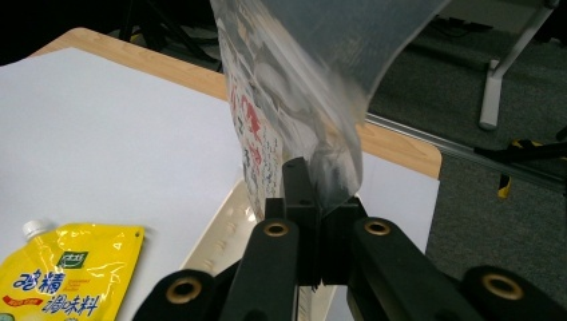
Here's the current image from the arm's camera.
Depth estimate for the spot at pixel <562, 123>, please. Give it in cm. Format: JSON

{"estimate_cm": 135.8}

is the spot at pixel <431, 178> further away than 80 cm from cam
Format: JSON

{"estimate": false}

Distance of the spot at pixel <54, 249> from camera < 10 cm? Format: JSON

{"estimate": false}

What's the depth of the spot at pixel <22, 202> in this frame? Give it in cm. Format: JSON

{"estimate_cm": 38.4}

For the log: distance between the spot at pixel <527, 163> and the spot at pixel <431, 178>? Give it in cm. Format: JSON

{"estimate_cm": 113.8}

